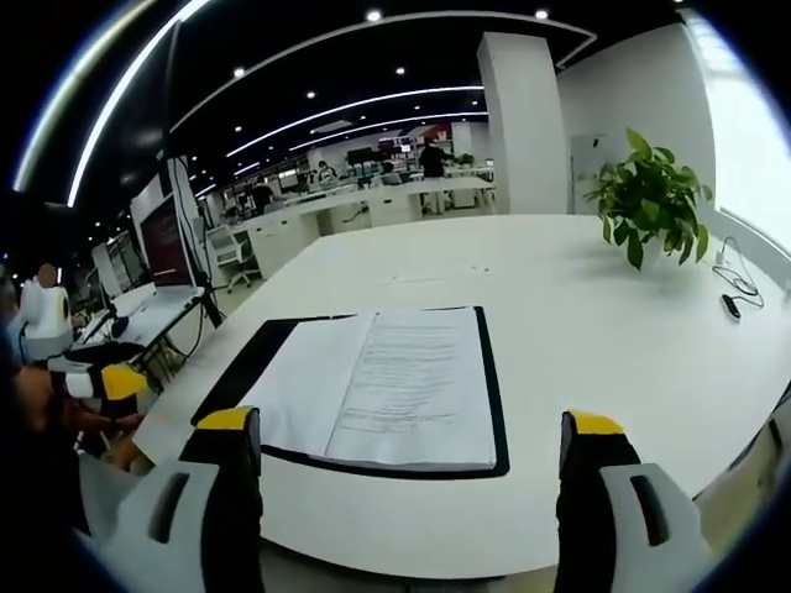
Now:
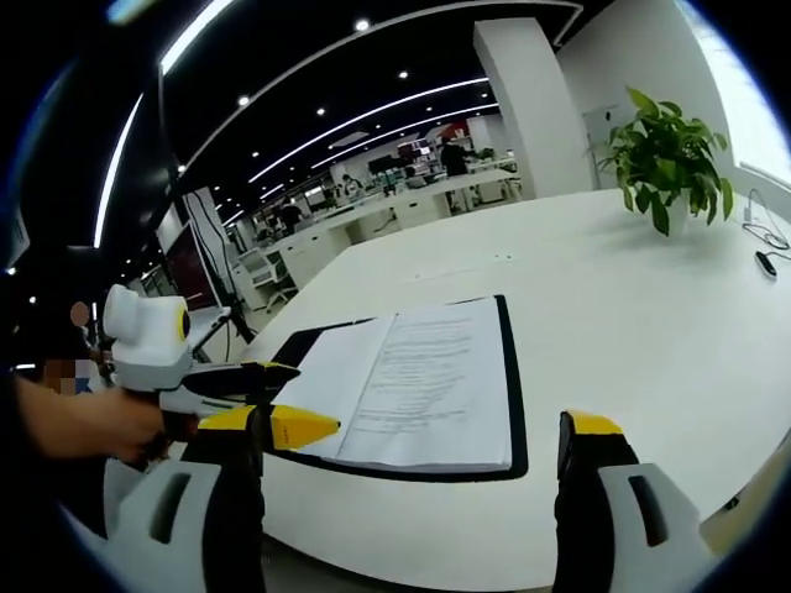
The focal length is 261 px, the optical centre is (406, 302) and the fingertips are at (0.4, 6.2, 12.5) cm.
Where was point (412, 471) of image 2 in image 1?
[401, 469]
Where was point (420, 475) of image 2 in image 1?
[409, 472]
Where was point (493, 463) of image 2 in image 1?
[480, 463]
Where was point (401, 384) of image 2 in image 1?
[385, 385]
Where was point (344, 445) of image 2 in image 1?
[331, 443]
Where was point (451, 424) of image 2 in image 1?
[438, 426]
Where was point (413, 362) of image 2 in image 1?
[397, 364]
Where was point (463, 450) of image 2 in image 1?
[451, 450]
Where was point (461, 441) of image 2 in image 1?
[448, 442]
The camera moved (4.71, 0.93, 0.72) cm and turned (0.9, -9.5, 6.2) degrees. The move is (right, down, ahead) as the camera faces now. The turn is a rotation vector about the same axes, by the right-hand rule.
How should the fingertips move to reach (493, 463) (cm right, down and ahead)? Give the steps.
In image 1: (480, 463)
Lens distortion: large, but it mostly cancels out here
Without the rotation = (480, 463) rotated by (-0.9, 9.5, -6.2) degrees = (550, 468)
Shift in x = 550 - 493 = 57 px
Pixels from centre = 550 - 406 = 144 px
Depth = (focal length * move right - pixels from centre * move ahead) / shift = (261 * 4.71 - 144 * 0.72) / 57 = (1229.31 - 103.68) / 57 = 1125.63 / 57 = 19.7 cm
Right of the camera ≈ 8.1 cm
Down from the camera ≈ 14.8 cm
Offset = (right, down, depth) - fingertips = (8.1, 14.8, 19.7) - (0.4, 6.2, 12.5) = (7.7, 8.6, 7.2) cm
Would the fingertips close on that exact spot? no
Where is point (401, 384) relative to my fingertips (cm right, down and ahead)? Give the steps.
In image 1: (385, 385)
Lens distortion: small
Without the rotation = (385, 385) rotated by (-0.9, 9.5, -6.2) degrees = (438, 389)
Shift in x = 438 - 401 = 37 px
Pixels from centre = 438 - 406 = 32 px
Depth = (focal length * move right - pixels from centre * move ahead) / shift = (261 * 4.71 - 32 * 0.72) / 37 = (1229.31 - 23.04) / 37 = 1206.27 / 37 = 32.6 cm
Right of the camera ≈ -0.6 cm
Down from the camera ≈ 10.7 cm
Offset = (right, down, depth) - fingertips = (-0.6, 10.7, 32.6) - (0.4, 6.2, 12.5) = (-1.0, 4.5, 20.1) cm
Would the fingertips close on that exact spot? no
